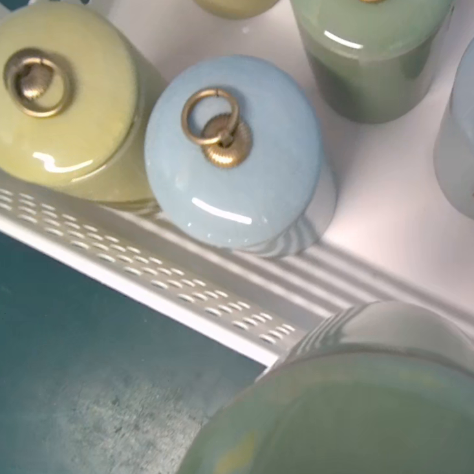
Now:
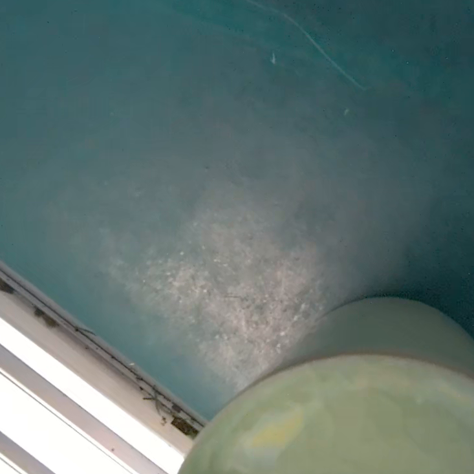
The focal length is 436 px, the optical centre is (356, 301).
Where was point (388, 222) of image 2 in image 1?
out of view
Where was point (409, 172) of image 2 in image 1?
out of view
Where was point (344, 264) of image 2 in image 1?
out of view
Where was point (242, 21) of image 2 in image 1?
out of view
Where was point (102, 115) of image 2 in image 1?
out of view
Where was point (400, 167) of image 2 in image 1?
out of view
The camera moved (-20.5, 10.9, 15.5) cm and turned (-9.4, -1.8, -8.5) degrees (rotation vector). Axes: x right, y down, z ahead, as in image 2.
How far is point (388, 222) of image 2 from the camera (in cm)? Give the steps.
Match in image 1: out of view, so can't triangulate
Depth by eye ≈ 15.5 cm
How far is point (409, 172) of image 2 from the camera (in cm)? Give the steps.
Match in image 1: out of view, so can't triangulate
Depth by eye ≈ 15.2 cm
